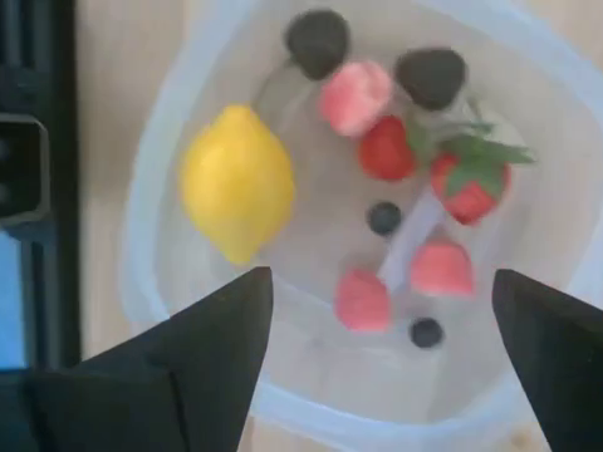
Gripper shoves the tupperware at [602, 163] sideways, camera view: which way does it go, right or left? Right.
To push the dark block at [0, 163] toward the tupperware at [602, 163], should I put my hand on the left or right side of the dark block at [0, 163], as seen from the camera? Left.
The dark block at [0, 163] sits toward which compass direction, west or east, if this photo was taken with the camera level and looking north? West.
